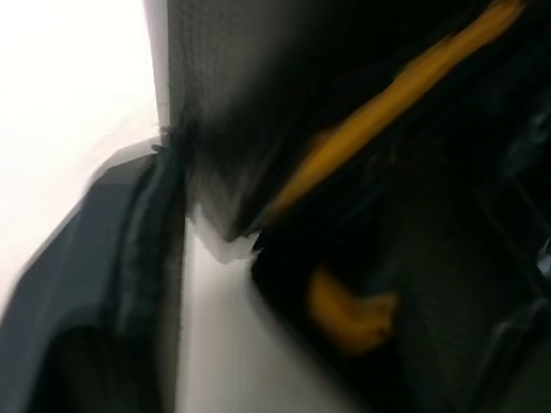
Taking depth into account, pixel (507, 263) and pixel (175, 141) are five centimetres apart.
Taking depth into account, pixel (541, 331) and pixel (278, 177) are four centimetres apart.
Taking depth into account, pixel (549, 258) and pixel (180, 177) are eleven centimetres apart.
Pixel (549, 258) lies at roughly fourteen centimetres from the camera.
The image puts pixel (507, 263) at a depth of seven centimetres.
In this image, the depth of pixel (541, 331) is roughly six centimetres.
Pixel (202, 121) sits seven centimetres from the camera.
